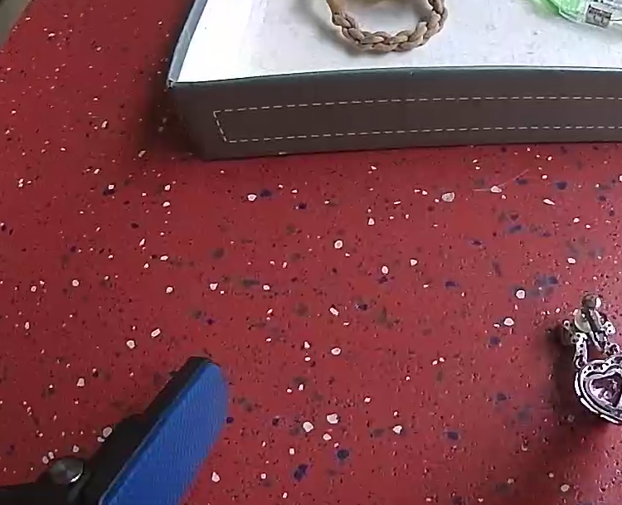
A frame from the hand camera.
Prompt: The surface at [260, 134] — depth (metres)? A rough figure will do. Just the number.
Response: 0.16

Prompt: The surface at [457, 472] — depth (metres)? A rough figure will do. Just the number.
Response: 0.12

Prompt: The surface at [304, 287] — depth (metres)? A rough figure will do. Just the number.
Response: 0.15

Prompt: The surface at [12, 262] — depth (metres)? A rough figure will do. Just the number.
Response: 0.18

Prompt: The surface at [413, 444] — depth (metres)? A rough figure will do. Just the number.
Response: 0.12

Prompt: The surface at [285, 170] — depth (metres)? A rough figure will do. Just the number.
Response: 0.17

